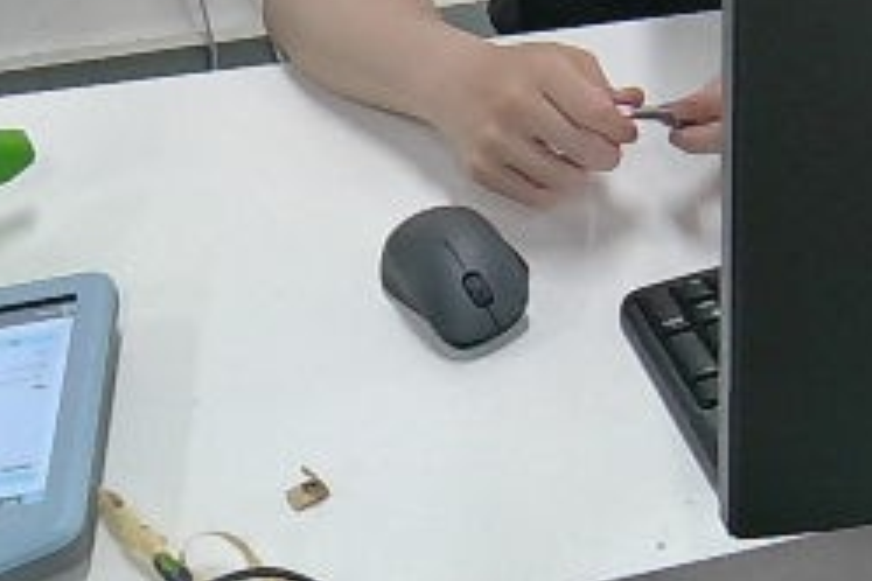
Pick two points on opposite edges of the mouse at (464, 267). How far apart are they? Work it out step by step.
Actual span ≈ 6.2 cm
Edge pixels: (419, 314), (500, 232)
Span in pixels = √((500 - 419)² + (314 - 232)²) = 115 px
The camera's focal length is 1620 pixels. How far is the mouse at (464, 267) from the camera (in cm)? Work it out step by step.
Depth = focal length × actual span / span in pixels = 1620 × 6.2 / 115 = 87.3 cm
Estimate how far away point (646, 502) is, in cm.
75.5
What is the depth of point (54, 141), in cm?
108.7
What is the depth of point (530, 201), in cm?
90.8
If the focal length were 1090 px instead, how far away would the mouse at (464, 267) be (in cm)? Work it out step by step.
Depth = focal length × actual span / span in pixels = 1090 × 6.2 / 115 = 58.8 cm
